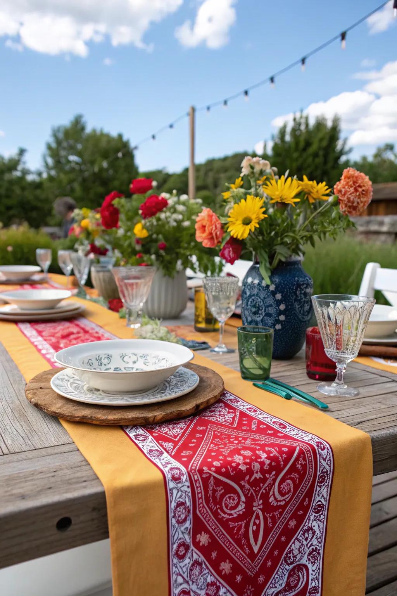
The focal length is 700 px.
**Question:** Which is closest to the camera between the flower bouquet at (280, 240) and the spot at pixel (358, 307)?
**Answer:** spot at pixel (358, 307)

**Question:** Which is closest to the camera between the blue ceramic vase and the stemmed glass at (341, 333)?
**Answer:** stemmed glass

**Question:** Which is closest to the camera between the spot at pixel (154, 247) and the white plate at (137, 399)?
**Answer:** white plate at (137, 399)

